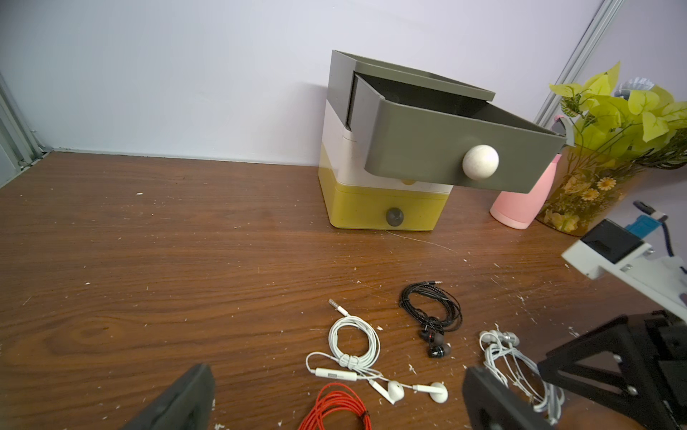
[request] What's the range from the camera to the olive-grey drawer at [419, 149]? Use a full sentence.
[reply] From the viewpoint of this photo, the olive-grey drawer at [419, 149] is 21.9 centimetres away.
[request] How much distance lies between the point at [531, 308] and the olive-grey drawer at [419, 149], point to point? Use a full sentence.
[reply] The actual distance between the point at [531, 308] and the olive-grey drawer at [419, 149] is close to 28.7 centimetres.
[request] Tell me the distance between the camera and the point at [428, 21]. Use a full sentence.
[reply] The point at [428, 21] lies at roughly 49.8 centimetres from the camera.
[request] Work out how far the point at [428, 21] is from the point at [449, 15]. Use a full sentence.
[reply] The distance separating the point at [428, 21] and the point at [449, 15] is roughly 4.7 centimetres.
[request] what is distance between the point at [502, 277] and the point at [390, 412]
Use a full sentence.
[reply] Measured point to point, the point at [502, 277] and the point at [390, 412] are 28.4 centimetres apart.
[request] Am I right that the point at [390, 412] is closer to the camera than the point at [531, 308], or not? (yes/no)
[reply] Yes.
